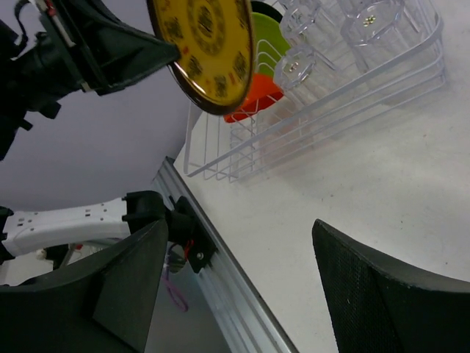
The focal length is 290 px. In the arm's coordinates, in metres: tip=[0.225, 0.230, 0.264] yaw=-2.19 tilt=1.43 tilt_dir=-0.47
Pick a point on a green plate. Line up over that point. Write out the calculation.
Green plate: pixel (270, 37)
Spot straight below the gripper: (414, 274)
Error right in the picture ≈ -0.095 m
Error up in the picture ≈ 0.392 m
Picture right, in the arm's axes = (cos(yaw), sin(yaw)) = (cos(-2.19), sin(-2.19)) = (-0.580, -0.814)
Picture up, in the arm's axes = (-sin(yaw), cos(yaw)) = (0.814, -0.580)
Move = error right × picture right + error up × picture up = -0.095 × (-0.580, -0.814) + 0.392 × (0.814, -0.580) = (0.374, -0.150) m
Goal = tip + move = (0.225, 0.230) + (0.374, -0.150) = (0.599, 0.080) m
Length of the move = √(0.374² + (-0.150)²) = 0.403 m
Already lined up (within 0.02 m)? 0.403 ≥ 0.02, so no
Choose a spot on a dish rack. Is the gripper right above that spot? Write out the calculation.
Dish rack: pixel (330, 110)
Spot straight below the gripper: (414, 274)
Error right in the picture ≈ -0.053 m
Error up in the picture ≈ 0.251 m
Picture right, in the arm's axes = (cos(yaw), sin(yaw)) = (cos(-2.19), sin(-2.19)) = (-0.580, -0.814)
Picture up, in the arm's axes = (-sin(yaw), cos(yaw)) = (0.814, -0.580)
Move = error right × picture right + error up × picture up = -0.053 × (-0.580, -0.814) + 0.251 × (0.814, -0.580) = (0.235, -0.102) m
Goal = tip + move = (0.225, 0.230) + (0.235, -0.102) = (0.460, 0.128) m
Length of the move = √(0.235² + (-0.102)²) = 0.256 m
Lined up (within 0.02 m)? 0.256 ≥ 0.02, so no
